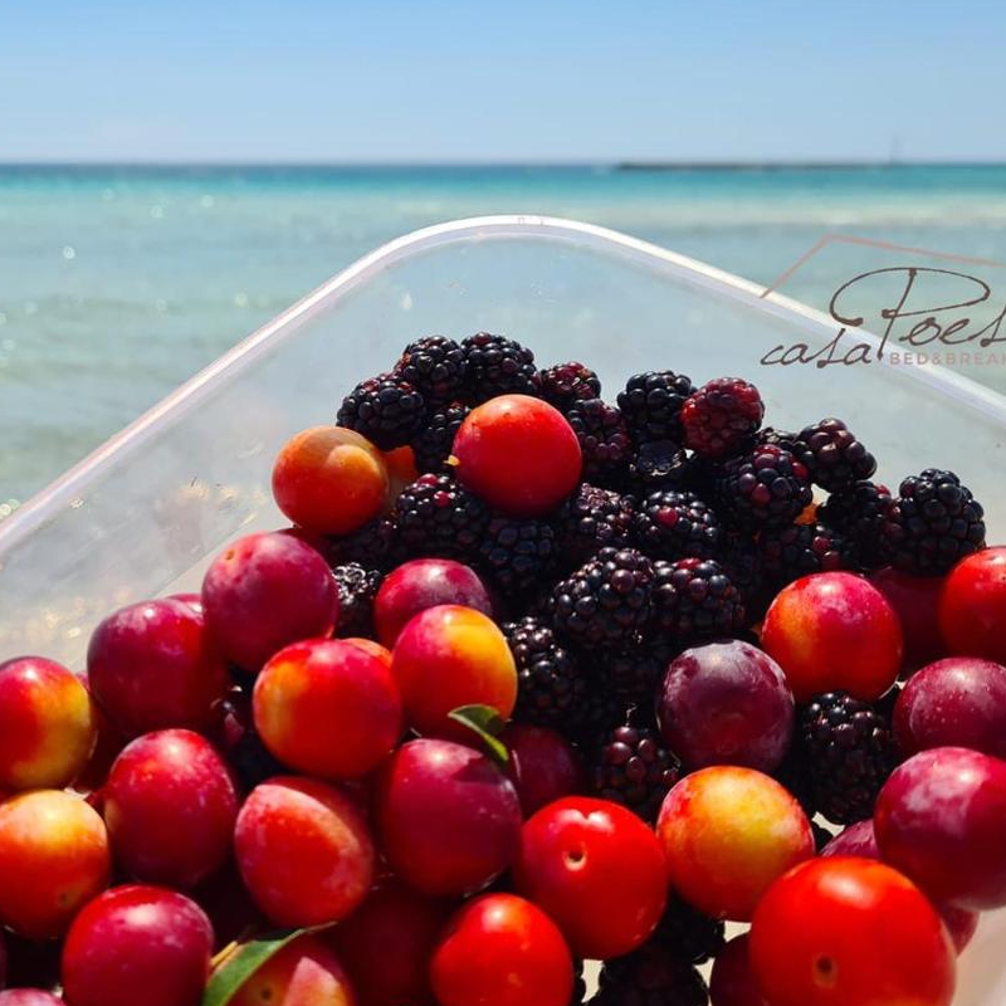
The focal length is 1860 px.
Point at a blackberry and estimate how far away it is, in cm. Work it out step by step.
Pixel: (844, 755)
Opposite edges: (835, 693), (853, 821)
Span in pixels = √((853 - 835)² + (821 - 693)²) = 129 px
Physical span ≈ 2.3 cm
Distance = focal length · physical span / span in pixels = 1860 · 2.3 / 129 = 33.2 cm
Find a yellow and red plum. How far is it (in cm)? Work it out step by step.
Pixel: (40, 862)
Opposite edges: (10, 927), (72, 794)
Span in pixels = √((72 - 10)² + (927 - 794)²) = 147 px
Physical span ≈ 2.4 cm
Distance = focal length · physical span / span in pixels = 1860 · 2.4 / 147 = 30.4 cm
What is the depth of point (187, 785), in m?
0.303
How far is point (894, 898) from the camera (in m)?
0.284
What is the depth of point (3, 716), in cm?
32.1
